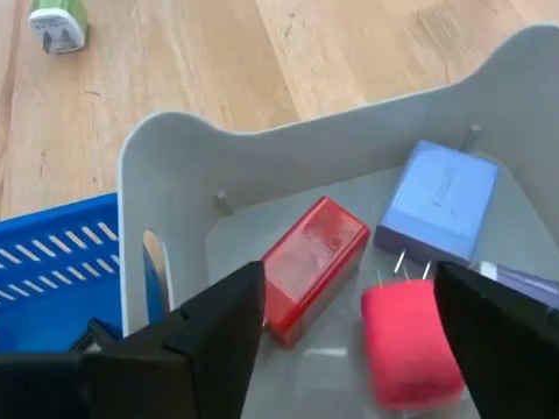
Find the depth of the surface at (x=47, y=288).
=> Roughly 0.193 m.
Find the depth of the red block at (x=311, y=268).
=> Roughly 0.148 m.
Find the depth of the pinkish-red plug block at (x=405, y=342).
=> Roughly 0.136 m.
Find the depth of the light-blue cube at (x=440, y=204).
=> Roughly 0.173 m.
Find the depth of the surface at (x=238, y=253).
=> Roughly 0.203 m.
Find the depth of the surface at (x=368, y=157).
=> Roughly 0.203 m.
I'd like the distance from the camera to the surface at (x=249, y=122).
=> Roughly 0.247 m.
